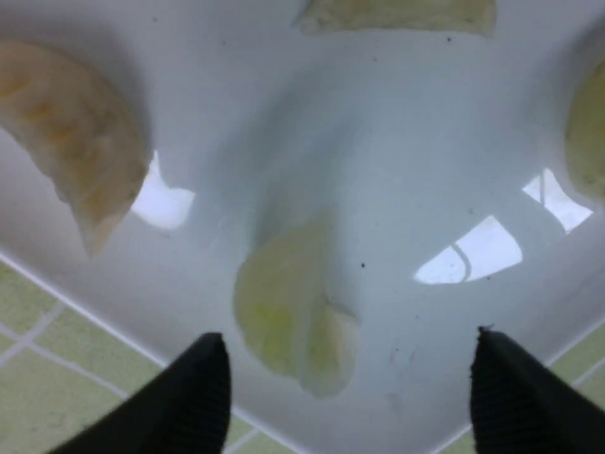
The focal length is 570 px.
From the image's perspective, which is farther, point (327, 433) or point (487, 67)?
point (327, 433)

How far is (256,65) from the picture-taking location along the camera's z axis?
0.142m

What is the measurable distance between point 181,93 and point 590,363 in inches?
6.73

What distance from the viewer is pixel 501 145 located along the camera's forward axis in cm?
15.8

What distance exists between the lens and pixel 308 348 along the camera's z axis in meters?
0.167

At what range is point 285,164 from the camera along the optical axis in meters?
0.153

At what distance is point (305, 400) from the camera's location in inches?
7.01

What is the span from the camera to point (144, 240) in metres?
0.155

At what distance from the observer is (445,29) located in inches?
5.51

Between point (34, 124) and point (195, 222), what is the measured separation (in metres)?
0.046

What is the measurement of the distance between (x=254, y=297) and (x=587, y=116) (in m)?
0.104

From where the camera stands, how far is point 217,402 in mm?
106

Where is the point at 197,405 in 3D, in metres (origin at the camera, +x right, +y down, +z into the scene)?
(-0.017, 0.029, 0.094)

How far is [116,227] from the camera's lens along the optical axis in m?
0.152

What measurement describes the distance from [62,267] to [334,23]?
91 mm

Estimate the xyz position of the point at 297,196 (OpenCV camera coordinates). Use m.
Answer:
(-0.001, -0.008, 0.157)

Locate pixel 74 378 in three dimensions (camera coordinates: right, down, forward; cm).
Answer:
(-6.8, 4.5, 17.6)

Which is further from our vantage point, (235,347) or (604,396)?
(604,396)

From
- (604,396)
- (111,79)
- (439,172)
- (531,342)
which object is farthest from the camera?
(604,396)

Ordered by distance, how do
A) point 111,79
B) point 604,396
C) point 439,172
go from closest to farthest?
1. point 111,79
2. point 439,172
3. point 604,396

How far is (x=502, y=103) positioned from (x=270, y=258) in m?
0.077

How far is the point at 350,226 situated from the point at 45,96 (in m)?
0.082

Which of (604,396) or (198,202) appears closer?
(198,202)
